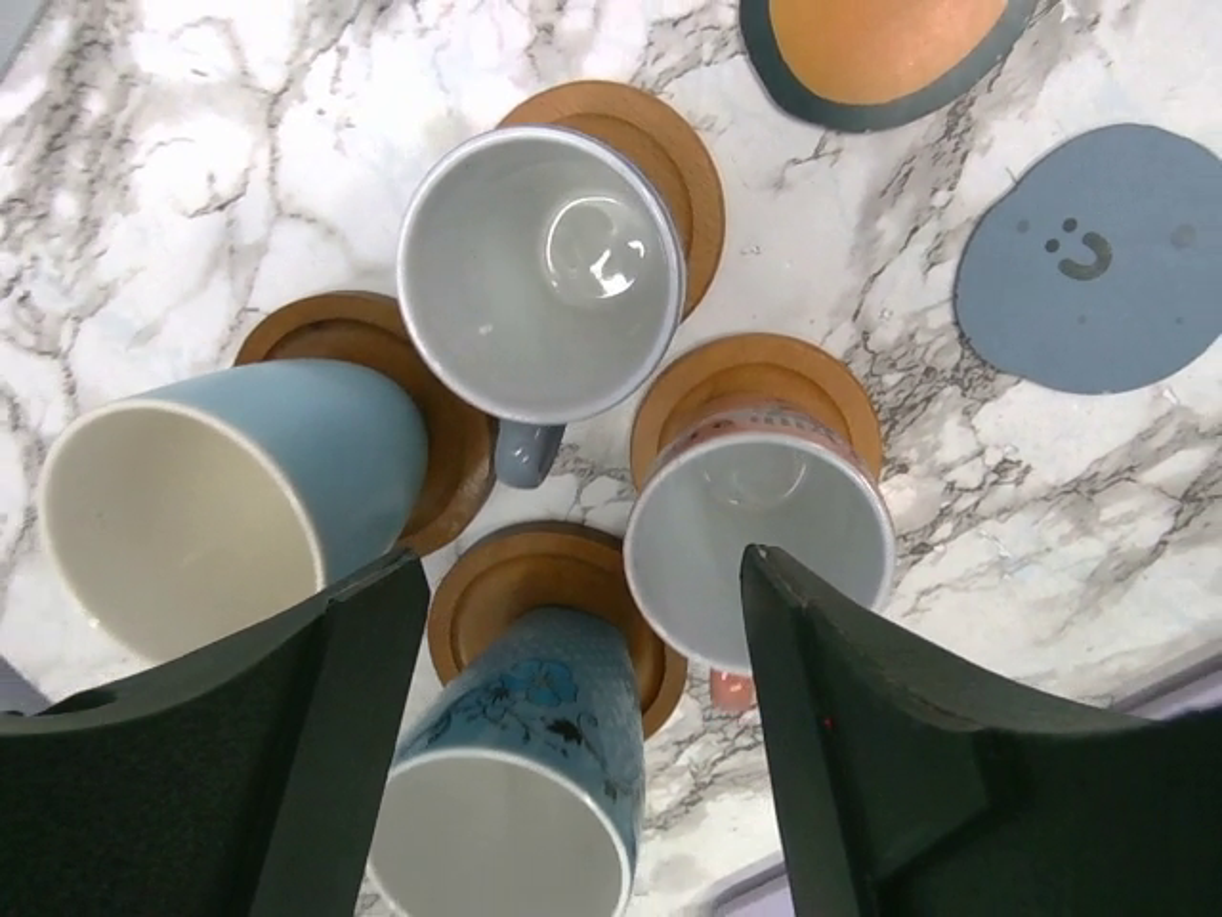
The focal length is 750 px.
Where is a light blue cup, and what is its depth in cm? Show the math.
Pixel: (210, 507)
Endpoints: (57, 568), (418, 411)
Apparent size = √((418 - 57)² + (568 - 411)²) = 394 px
Actual size ≈ 11.6 cm
Depth = focal length × actual size / apparent size = 750 × 11.6 / 394 = 22.1 cm
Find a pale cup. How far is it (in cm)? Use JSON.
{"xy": [758, 526], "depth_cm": 26.6}
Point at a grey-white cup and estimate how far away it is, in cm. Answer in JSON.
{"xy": [541, 274], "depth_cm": 25.1}
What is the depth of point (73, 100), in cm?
27.5
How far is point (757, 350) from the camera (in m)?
0.261
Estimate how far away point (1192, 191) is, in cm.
22.8
